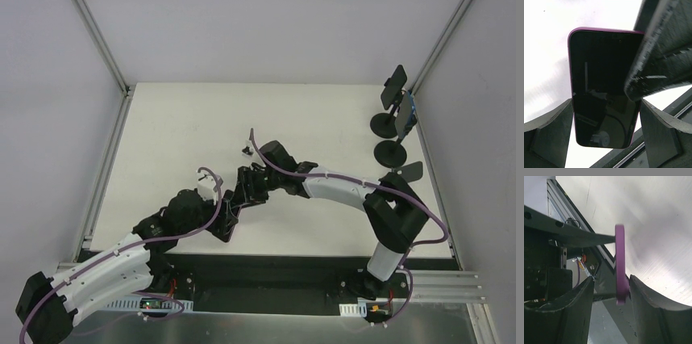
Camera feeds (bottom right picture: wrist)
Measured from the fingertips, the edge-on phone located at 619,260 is 3.9 cm away.
